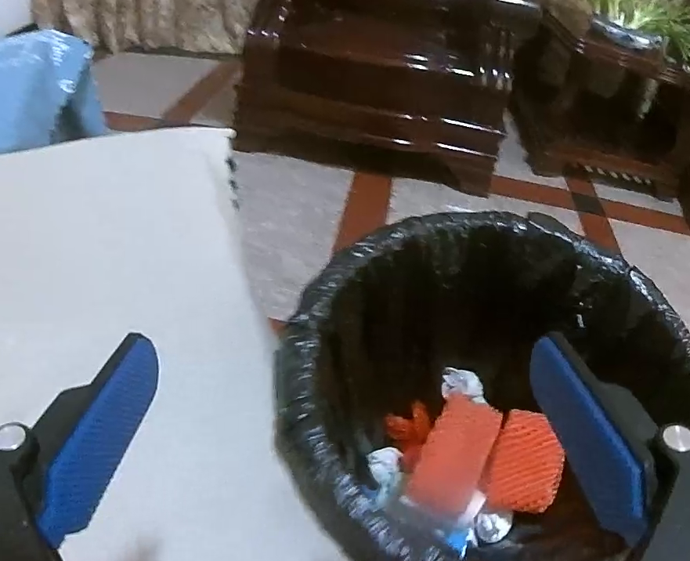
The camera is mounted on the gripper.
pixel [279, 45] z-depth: 121 centimetres
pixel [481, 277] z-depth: 45 centimetres
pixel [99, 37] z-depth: 199 centimetres
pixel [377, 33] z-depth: 138 centimetres
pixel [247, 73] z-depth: 128 centimetres
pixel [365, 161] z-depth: 147 centimetres
